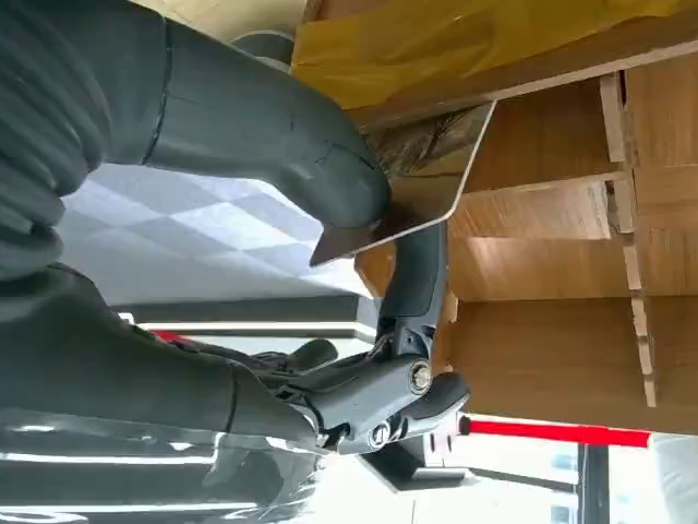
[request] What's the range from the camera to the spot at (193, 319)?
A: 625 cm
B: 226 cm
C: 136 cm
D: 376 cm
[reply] D
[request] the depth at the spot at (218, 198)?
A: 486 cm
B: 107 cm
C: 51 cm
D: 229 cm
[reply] D
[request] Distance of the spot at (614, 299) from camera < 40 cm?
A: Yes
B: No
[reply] A
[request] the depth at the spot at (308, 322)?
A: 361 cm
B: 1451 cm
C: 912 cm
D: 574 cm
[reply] A
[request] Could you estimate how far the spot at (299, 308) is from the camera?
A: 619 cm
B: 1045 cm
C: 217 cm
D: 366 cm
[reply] D
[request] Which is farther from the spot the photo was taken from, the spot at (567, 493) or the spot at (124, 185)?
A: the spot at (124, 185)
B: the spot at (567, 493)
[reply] B
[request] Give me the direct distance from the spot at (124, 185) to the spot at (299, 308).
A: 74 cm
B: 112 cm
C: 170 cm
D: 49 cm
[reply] C
